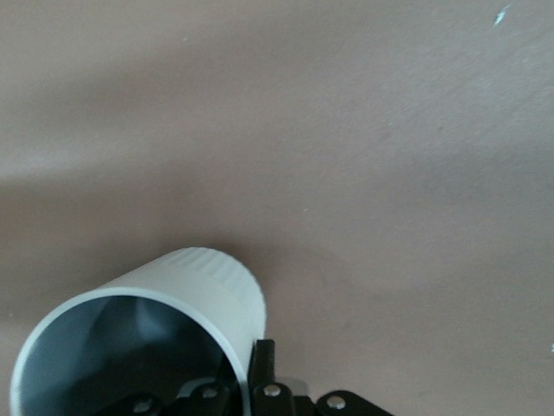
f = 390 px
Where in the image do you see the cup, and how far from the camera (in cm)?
(188,308), 13.2 cm
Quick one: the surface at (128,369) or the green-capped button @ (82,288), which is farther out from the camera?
I'd need a view that shows the green-capped button, and this one doesn't.
